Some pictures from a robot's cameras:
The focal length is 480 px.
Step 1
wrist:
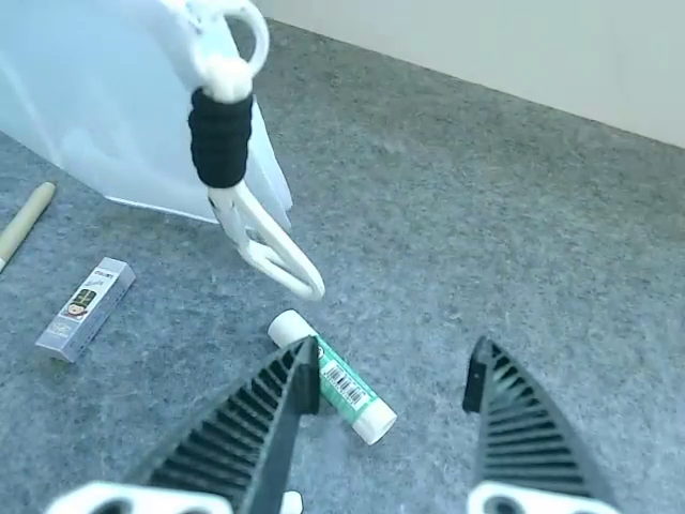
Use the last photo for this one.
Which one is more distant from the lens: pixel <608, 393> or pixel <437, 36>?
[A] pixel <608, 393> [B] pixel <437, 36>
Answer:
[B]
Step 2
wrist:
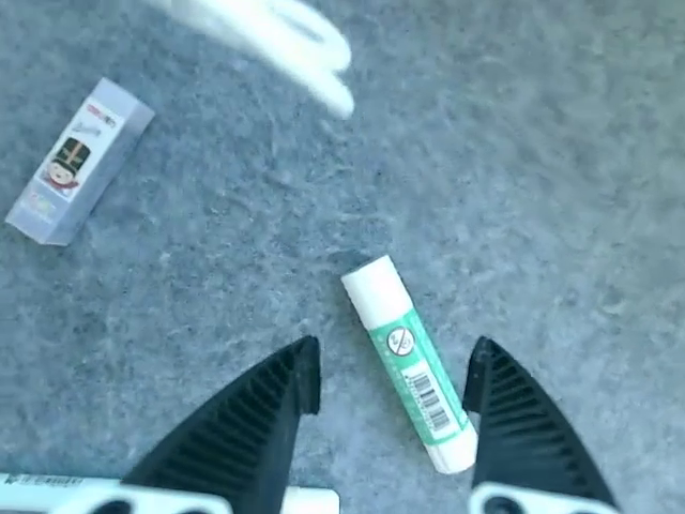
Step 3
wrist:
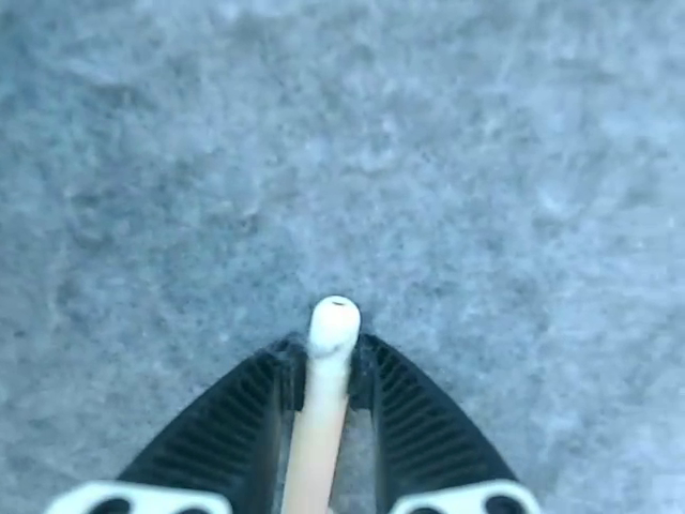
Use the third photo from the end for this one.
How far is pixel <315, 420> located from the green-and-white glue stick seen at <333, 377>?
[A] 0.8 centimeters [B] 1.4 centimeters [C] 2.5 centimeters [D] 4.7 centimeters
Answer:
[C]
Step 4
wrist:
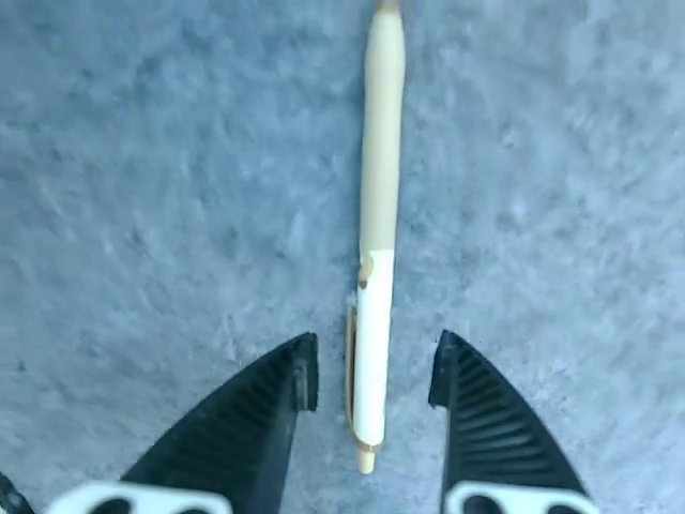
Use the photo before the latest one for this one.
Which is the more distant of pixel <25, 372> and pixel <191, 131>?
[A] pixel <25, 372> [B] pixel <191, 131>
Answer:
[A]
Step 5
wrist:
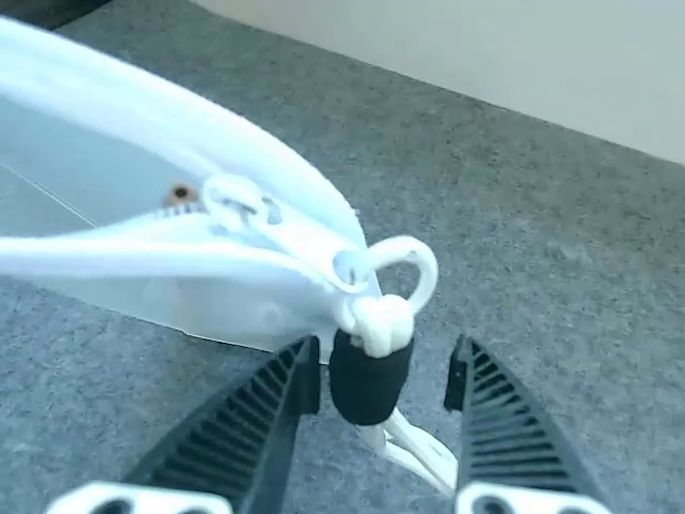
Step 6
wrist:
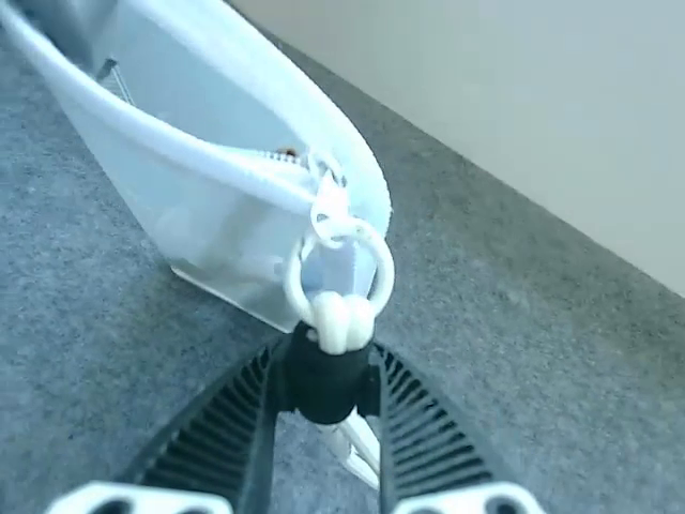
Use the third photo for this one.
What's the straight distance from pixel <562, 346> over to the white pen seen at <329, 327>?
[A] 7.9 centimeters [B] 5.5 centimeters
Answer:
[B]
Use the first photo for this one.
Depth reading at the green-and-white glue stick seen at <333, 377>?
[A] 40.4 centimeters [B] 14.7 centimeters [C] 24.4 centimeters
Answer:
[C]
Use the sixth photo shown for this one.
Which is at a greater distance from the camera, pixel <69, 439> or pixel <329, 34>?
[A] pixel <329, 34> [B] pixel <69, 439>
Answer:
[A]
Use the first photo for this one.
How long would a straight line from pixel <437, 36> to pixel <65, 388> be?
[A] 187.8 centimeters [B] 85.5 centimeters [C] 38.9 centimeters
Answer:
[C]
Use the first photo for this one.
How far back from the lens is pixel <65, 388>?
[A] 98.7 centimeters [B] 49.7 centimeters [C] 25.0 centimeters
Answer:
[C]
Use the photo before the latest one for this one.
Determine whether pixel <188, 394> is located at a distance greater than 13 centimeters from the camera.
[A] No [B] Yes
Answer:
[B]
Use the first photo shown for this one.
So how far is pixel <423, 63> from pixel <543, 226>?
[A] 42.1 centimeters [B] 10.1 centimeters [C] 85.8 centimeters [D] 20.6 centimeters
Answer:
[D]
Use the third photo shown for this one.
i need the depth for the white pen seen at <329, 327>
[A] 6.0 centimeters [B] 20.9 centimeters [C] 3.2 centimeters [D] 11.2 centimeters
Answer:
[D]
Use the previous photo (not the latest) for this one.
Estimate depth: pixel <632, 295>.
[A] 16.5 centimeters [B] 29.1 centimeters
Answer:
[B]
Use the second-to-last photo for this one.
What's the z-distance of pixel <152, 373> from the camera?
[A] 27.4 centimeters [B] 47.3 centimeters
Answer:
[A]
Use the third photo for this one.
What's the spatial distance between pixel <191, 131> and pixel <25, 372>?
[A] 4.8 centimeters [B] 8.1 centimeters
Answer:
[B]
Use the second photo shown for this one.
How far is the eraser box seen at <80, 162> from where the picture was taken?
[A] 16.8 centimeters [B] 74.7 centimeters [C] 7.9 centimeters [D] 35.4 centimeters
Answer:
[A]
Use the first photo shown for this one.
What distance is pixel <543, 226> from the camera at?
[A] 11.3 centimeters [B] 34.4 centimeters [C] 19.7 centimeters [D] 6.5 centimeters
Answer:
[B]
